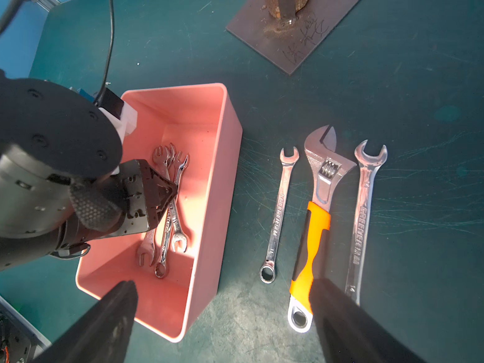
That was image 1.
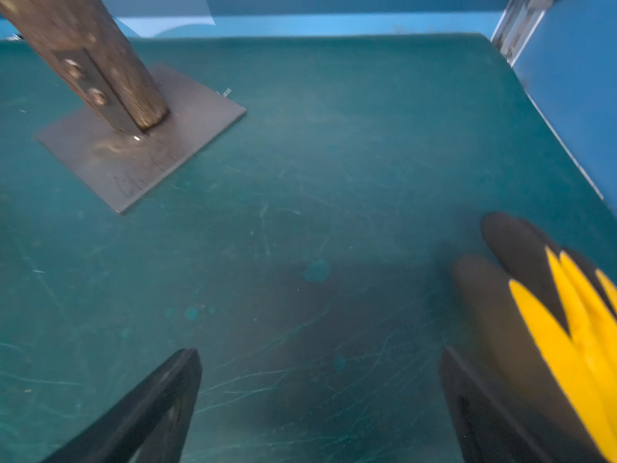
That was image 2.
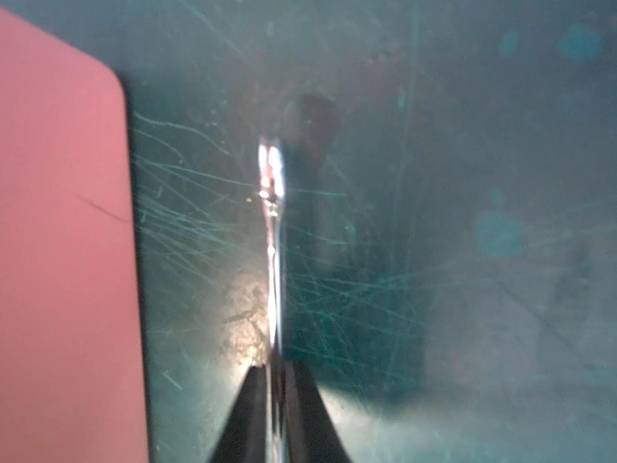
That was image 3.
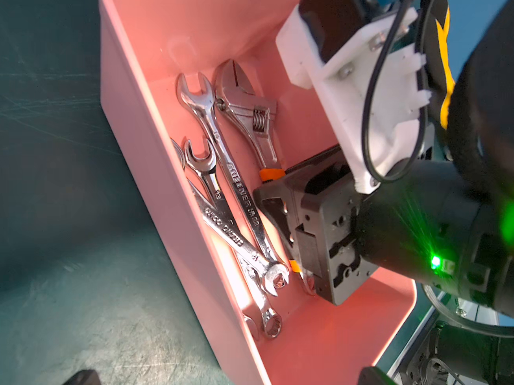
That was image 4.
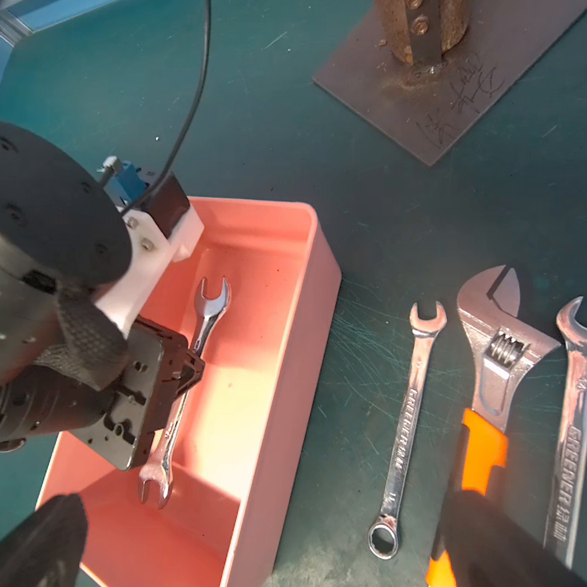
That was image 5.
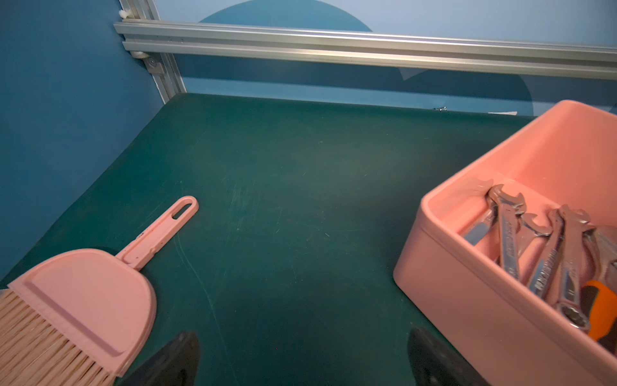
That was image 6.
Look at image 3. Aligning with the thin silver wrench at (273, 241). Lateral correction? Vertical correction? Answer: 0.1 centimeters to the right / 4.1 centimeters up
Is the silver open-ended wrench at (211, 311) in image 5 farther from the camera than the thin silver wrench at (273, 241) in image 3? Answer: Yes
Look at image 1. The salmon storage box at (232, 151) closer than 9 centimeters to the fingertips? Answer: No
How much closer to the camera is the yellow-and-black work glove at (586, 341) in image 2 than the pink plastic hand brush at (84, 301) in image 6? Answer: 3.0 centimeters
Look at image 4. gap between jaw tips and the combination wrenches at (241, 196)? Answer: 13.5 centimeters
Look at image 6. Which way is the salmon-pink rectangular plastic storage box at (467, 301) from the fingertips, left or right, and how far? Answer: 9.0 centimeters to the right
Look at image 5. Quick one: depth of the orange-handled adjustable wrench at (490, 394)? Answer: 22.8 centimeters
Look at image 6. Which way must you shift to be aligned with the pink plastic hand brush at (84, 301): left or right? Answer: Left
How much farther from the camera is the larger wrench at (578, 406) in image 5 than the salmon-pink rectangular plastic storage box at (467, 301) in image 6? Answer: 9.1 centimeters
